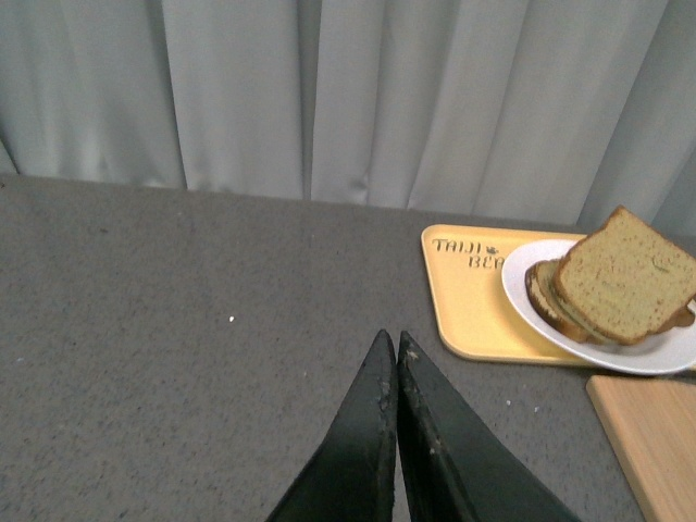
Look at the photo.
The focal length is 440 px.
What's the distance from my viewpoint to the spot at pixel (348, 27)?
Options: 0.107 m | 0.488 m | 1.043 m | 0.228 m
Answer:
0.488 m
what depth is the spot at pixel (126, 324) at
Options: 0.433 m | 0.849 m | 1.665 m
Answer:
0.433 m
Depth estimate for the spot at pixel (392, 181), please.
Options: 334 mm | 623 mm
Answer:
623 mm
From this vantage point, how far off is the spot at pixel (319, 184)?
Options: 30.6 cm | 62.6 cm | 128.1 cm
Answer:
62.6 cm
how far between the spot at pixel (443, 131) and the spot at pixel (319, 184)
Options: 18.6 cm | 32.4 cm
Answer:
18.6 cm
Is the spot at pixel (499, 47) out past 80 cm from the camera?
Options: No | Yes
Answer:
No
